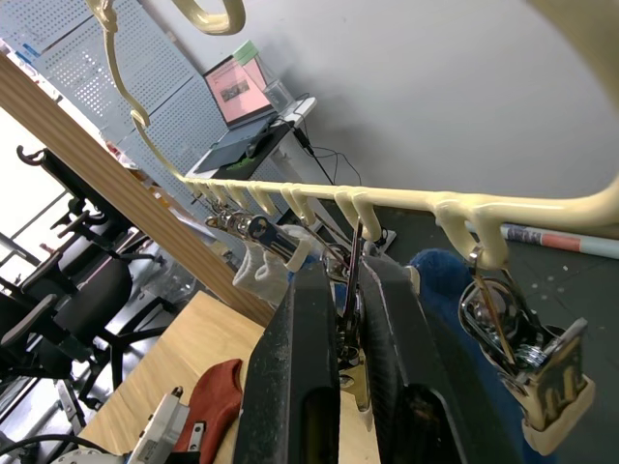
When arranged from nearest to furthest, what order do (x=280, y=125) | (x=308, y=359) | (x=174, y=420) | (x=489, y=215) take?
(x=308, y=359) → (x=489, y=215) → (x=174, y=420) → (x=280, y=125)

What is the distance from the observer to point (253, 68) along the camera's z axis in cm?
116.8

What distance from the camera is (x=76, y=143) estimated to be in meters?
0.35

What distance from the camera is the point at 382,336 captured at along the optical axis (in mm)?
71

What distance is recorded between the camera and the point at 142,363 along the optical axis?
64.8 centimetres

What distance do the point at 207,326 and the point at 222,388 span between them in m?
0.15

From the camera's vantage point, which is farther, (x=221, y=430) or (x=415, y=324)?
(x=221, y=430)

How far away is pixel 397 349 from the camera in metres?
0.06

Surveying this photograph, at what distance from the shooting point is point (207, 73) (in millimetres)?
1406

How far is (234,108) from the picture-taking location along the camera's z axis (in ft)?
4.55

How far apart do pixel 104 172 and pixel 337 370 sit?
375 mm

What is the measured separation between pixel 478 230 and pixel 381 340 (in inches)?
1.68

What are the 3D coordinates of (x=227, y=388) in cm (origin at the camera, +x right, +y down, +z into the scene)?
(-10.1, 19.3, 45.9)

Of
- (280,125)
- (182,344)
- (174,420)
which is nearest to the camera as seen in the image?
(174,420)

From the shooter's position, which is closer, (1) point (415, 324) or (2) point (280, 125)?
(1) point (415, 324)

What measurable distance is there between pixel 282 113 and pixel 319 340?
1186mm

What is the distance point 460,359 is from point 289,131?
3.477 feet

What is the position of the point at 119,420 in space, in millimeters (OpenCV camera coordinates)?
(-299, 298, 585)

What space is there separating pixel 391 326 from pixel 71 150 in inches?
14.95

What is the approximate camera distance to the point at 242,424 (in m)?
0.06

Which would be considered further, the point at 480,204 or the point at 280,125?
the point at 280,125

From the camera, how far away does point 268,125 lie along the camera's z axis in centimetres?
119.8

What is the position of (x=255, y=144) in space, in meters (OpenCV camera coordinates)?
(-0.164, -0.251, 1.124)
